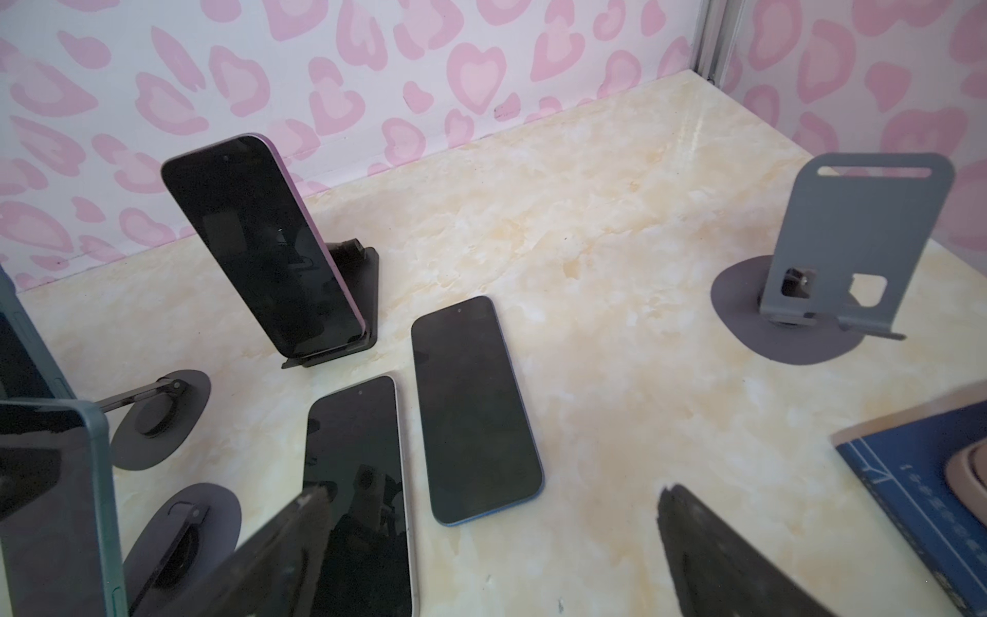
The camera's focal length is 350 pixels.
### If the gripper must move away from the pale-edged phone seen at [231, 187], should it shift left or right in this view?
right

### Someone who gets it right says the pale-edged phone is on which side of the gripper in the camera view, right or left?
left

### Suppose a sheet of paper hides the photo's left half. Would most of the round stand seen at [800, 345] be hidden?
no

